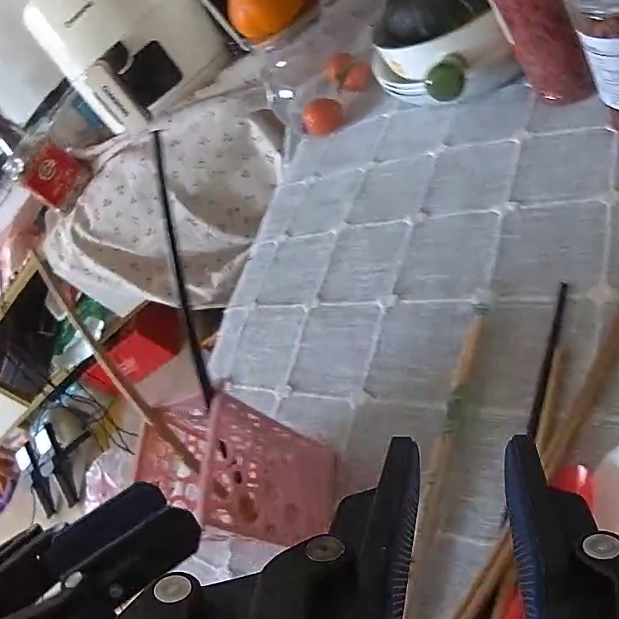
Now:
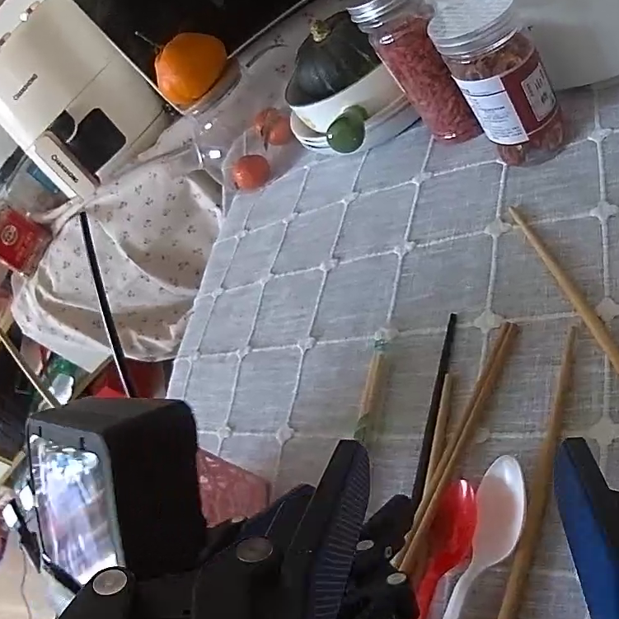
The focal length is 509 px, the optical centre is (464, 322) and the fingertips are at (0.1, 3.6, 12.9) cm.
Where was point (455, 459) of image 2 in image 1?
[568, 441]
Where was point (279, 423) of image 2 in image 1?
[352, 386]
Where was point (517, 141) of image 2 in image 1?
out of view
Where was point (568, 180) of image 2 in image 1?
out of view
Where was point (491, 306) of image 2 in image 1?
[607, 278]
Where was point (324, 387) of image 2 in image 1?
[409, 351]
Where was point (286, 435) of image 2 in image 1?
[360, 400]
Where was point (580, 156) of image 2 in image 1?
out of view
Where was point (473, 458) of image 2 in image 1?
[586, 440]
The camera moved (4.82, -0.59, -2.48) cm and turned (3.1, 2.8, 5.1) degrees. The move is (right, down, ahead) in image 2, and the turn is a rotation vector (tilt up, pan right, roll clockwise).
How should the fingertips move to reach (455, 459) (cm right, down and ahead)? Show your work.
Same point in image 1: (568, 441)
Lens distortion: small
Corrected for the turn = (568, 441) rotated by (-3.1, -2.8, -5.1) degrees = (555, 460)
Parallax in x = 555 - 455 = 100 px
Pixels from centre = 555 - 464 = 91 px
Depth = (focal length * move right - pixels from centre * move ahead) / parallax = (509 * 4.82 - 91 * (-2.48)) / 100 = (2453.38 - (-225.68)) / 100 = 2679.06 / 100 = 26.8 cm
Right of the camera ~ -0.5 cm
Down from the camera ~ 7.4 cm
Offset = (right, down, depth) - fingertips = (-0.5, 7.4, 26.8) - (0.1, 3.6, 12.9) = (-0.6, 3.8, 13.9) cm
Between the fingers? no
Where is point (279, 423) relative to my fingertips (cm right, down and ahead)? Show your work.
Same point in image 1: (352, 386)
Lens distortion: too large to triangulate
Depth ~ 33.8 cm
Right of the camera ~ -13.1 cm
Down from the camera ~ 7.1 cm
Offset = (right, down, depth) - fingertips = (-13.1, 7.1, 33.8) - (0.1, 3.6, 12.9) = (-13.2, 3.5, 20.9) cm
Between the fingers? no
